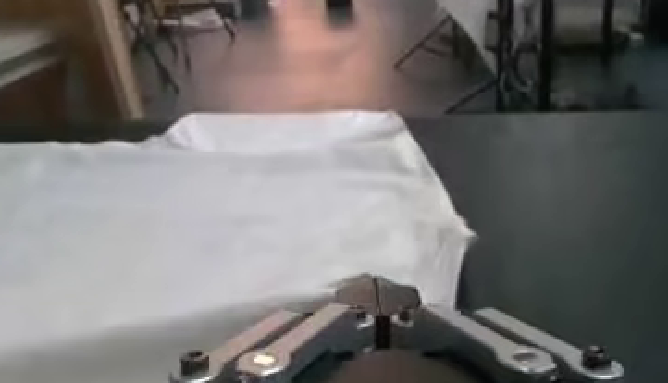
<question>Checking: how far is point [574, 19] from my camera right now? Report lengths in centimetres.</question>
<answer>341.3</answer>
<question>Find the depth of point [54, 247]. Report lengths in centimetres.</question>
<answer>38.8</answer>
<question>Please determine how far apart point [8, 267] and point [95, 222] are. Report lengths in centimetres.</question>
<answer>5.9</answer>
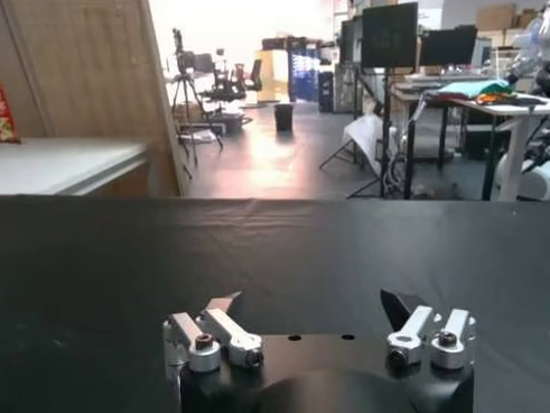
<question>Checking: how far is point [391, 34] from my camera right now? Report lengths in centimetres.</question>
<answer>201.2</answer>
<question>Find the depth of point [238, 196]. Report lengths in centimetres.</question>
<answer>302.1</answer>
<question>Please determine how far apart point [524, 233] and point [306, 66] are. Report lengths in centimetres.</question>
<answer>614.5</answer>
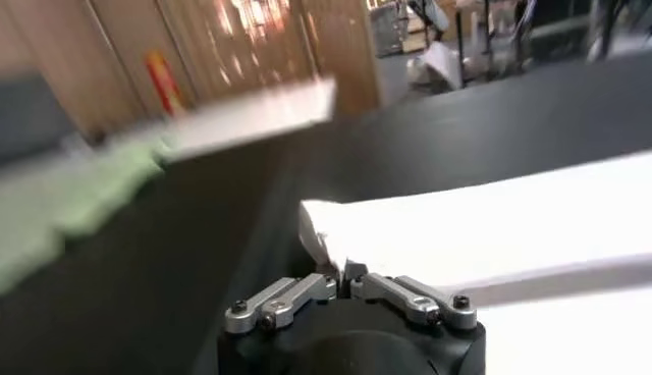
<question>Checking: how far is point [74, 75] from my camera right now? Report lengths in centimetres.</question>
<answer>129.7</answer>
<question>Find the depth of point [65, 44]. Report lengths in centimetres.</question>
<answer>126.0</answer>
<question>Please determine how far apart point [74, 75] and point [54, 301] are. Report lengths in centimetres.</question>
<answer>131.3</answer>
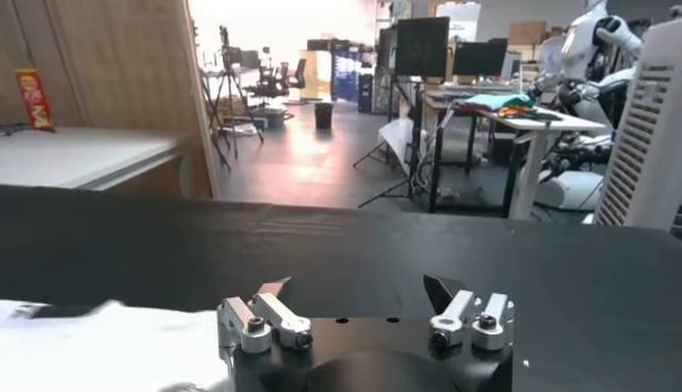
<question>Checking: how far is point [195, 67] from my camera right now? Report lengths in centimetres.</question>
<answer>108.2</answer>
<question>Find the depth of point [637, 233]. Report lengths in centimetres.</question>
<answer>55.0</answer>
<question>Please determine how far apart point [189, 356] and point [637, 233] are. Report lengths in centimetres.</question>
<answer>65.9</answer>
